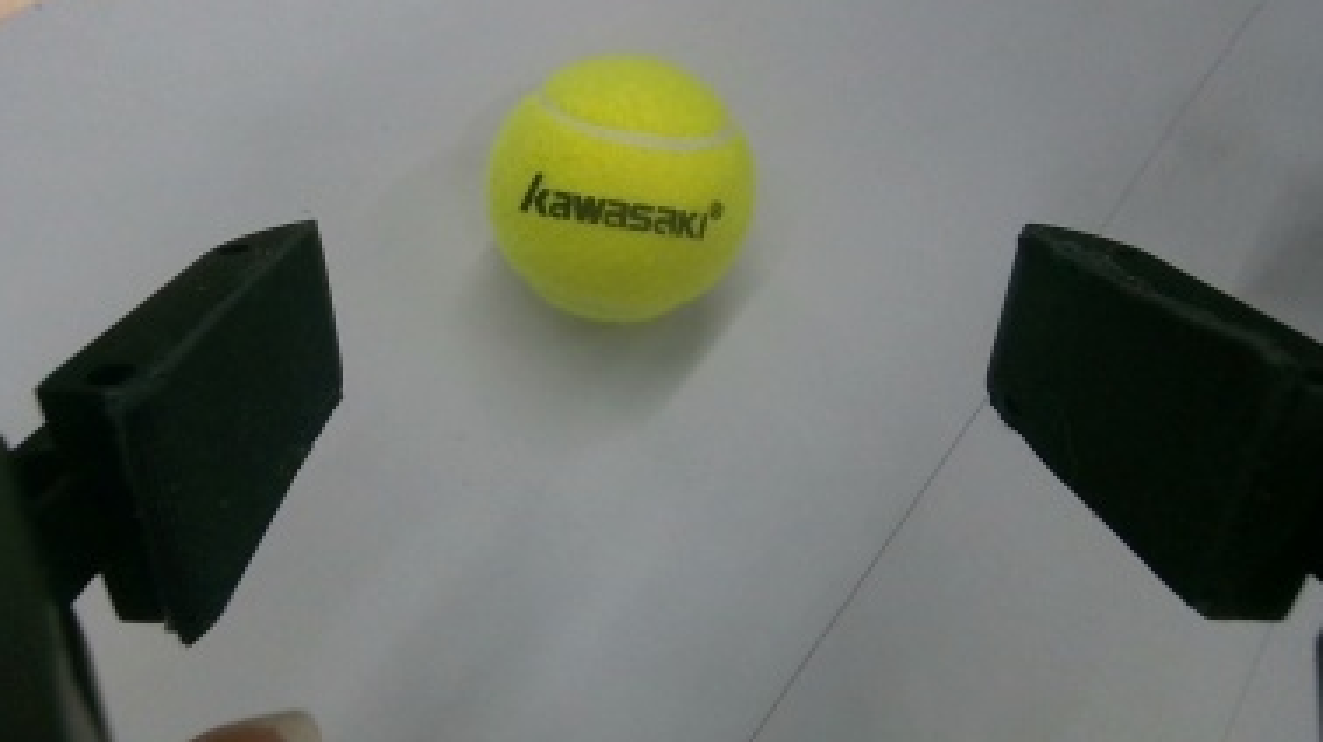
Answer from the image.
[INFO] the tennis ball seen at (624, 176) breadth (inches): 2.4
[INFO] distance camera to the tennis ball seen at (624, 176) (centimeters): 16.4
